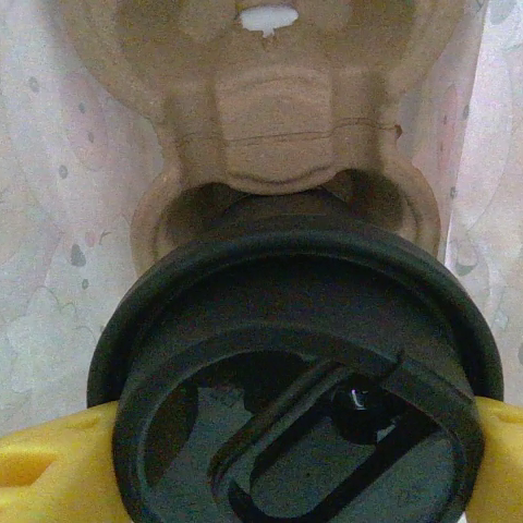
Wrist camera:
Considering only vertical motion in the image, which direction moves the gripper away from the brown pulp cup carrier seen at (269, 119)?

down

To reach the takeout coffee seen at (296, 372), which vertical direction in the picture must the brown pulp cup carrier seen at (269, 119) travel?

down

